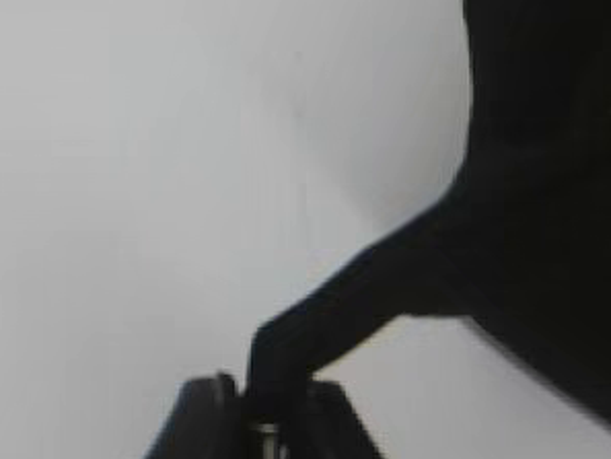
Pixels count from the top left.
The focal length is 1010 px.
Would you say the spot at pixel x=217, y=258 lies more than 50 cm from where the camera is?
Nope

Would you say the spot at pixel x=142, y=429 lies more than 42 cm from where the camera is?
Nope

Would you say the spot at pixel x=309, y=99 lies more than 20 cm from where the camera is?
Yep

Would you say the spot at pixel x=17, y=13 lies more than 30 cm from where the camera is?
Yep

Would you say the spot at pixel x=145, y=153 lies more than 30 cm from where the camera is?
Yep

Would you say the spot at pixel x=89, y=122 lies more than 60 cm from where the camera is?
Nope

